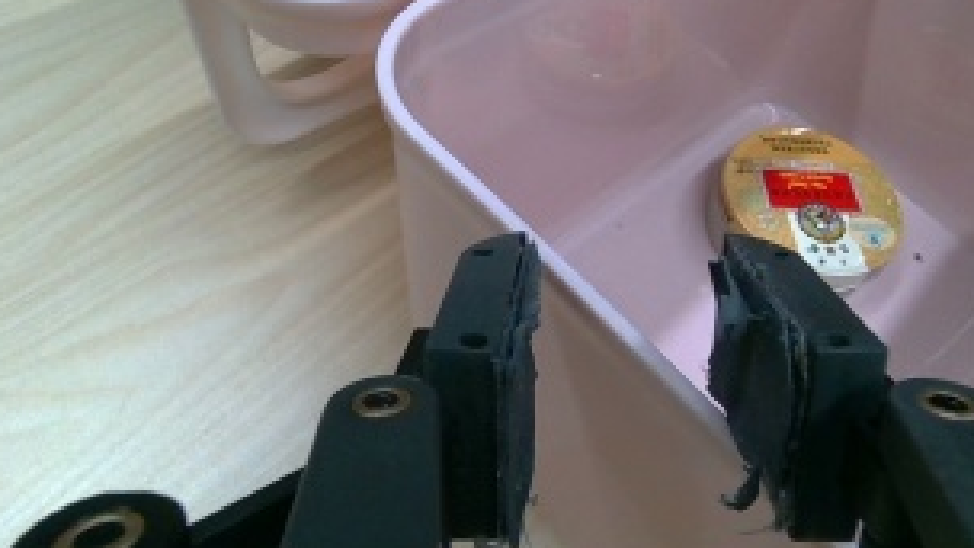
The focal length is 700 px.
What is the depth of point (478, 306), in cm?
8.5
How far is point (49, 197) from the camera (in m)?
0.24
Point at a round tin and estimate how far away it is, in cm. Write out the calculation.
Position in the image: (805, 190)
Edge pixels: (728, 156), (898, 245)
Span in the image = sqrt((898 - 728)**2 + (245 - 156)**2) = 192 px
True span ~ 6.9 cm
Distance = focal length * true span / span in the image = 700 * 6.9 / 192 = 25.2 cm
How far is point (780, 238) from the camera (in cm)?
24.5
